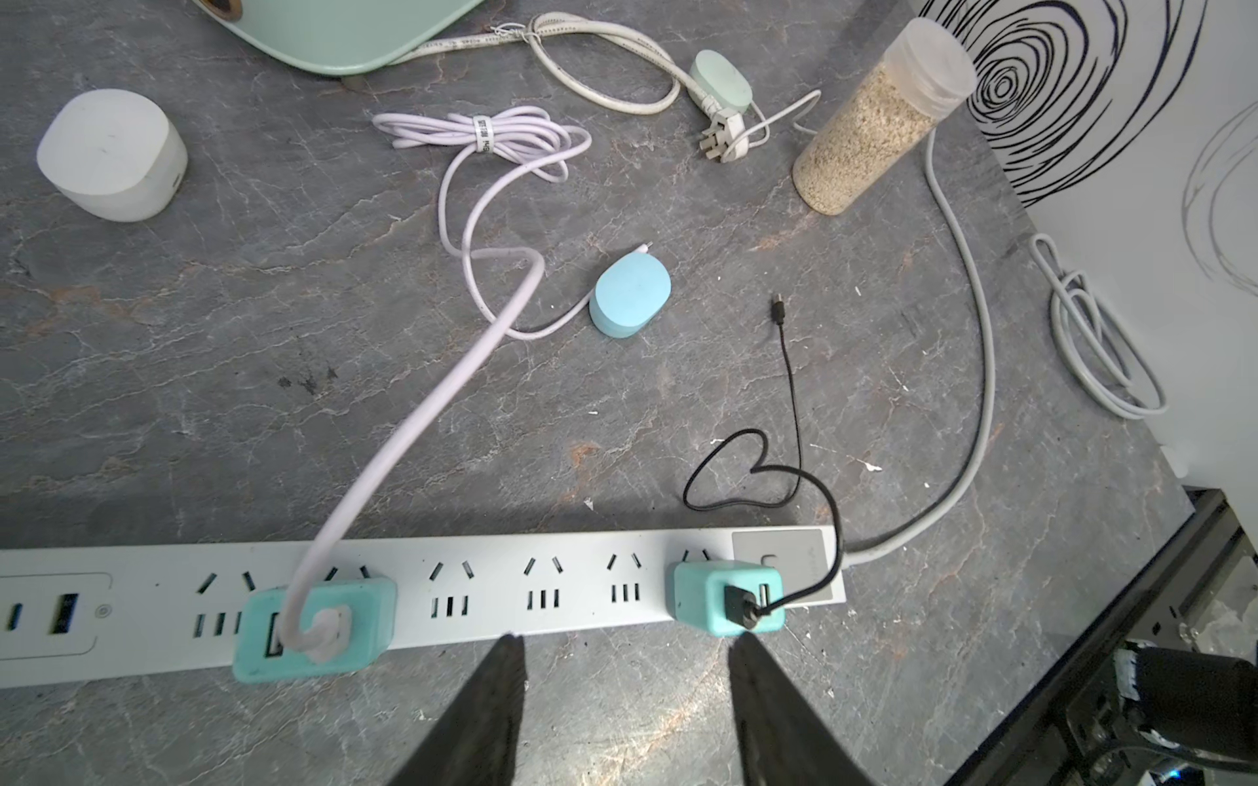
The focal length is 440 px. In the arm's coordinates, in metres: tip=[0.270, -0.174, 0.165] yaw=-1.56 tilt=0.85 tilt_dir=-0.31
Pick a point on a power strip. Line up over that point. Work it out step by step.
Power strip: at (476, 584)
Where the gripper would land: (533, 596)
Offset right in the image ≈ -0.026 m
Offset up in the image ≈ 0.006 m
Image right, in the arm's axes = (cos(yaw), sin(yaw)) = (cos(-1.56), sin(-1.56)) = (0.011, -1.000)
Image up, in the arm's axes = (-sin(yaw), cos(yaw)) = (1.000, 0.011)
Move = offset right × image right + offset up × image up = -0.026 × (0.011, -1.000) + 0.006 × (1.000, 0.011) = (0.006, 0.026) m
Target = tip + move = (0.270, -0.174) + (0.006, 0.026) = (0.276, -0.148) m
Distance to move = √(0.006² + 0.026²) = 0.027 m
Lined up to begin with (within 0.02 m)? 0.027 ≥ 0.02, so no
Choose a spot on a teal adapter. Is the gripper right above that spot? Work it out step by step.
Teal adapter: at (373, 621)
Where the gripper would land: (533, 596)
Offset right in the image ≈ -0.062 m
Offset up in the image ≈ -0.003 m
Image right, in the arm's axes = (cos(yaw), sin(yaw)) = (cos(-1.56), sin(-1.56)) = (0.011, -1.000)
Image up, in the arm's axes = (-sin(yaw), cos(yaw)) = (1.000, 0.011)
Move = offset right × image right + offset up × image up = -0.062 × (0.011, -1.000) + (-0.003) × (1.000, 0.011) = (-0.004, 0.062) m
Target = tip + move = (0.270, -0.174) + (-0.004, 0.062) = (0.266, -0.112) m
Distance to move = √((-0.004)² + 0.062²) = 0.062 m
Lined up (within 0.02 m)? 0.062 ≥ 0.02, so no
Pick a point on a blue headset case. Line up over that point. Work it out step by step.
Blue headset case: at (629, 298)
Where the gripper would land: (533, 596)
Offset right in the image ≈ 0.052 m
Offset up in the image ≈ 0.165 m
Image right, in the arm's axes = (cos(yaw), sin(yaw)) = (cos(-1.56), sin(-1.56)) = (0.011, -1.000)
Image up, in the arm's axes = (-sin(yaw), cos(yaw)) = (1.000, 0.011)
Move = offset right × image right + offset up × image up = 0.052 × (0.011, -1.000) + 0.165 × (1.000, 0.011) = (0.166, -0.050) m
Target = tip + move = (0.270, -0.174) + (0.166, -0.050) = (0.436, -0.224) m
Distance to move = √(0.166² + (-0.050)²) = 0.173 m
Lined up to begin with (within 0.02 m)? 0.173 ≥ 0.02, so no
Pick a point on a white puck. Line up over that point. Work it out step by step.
White puck: at (112, 159)
Where the gripper would land: (533, 596)
Offset right in the image ≈ -0.210 m
Offset up in the image ≈ 0.185 m
Image right, in the arm's axes = (cos(yaw), sin(yaw)) = (cos(-1.56), sin(-1.56)) = (0.011, -1.000)
Image up, in the arm's axes = (-sin(yaw), cos(yaw)) = (1.000, 0.011)
Move = offset right × image right + offset up × image up = -0.210 × (0.011, -1.000) + 0.185 × (1.000, 0.011) = (0.183, 0.212) m
Target = tip + move = (0.270, -0.174) + (0.183, 0.212) = (0.453, 0.038) m
Distance to move = √(0.183² + 0.212²) = 0.280 m
Lined up to begin with (within 0.02 m)? 0.280 ≥ 0.02, so no
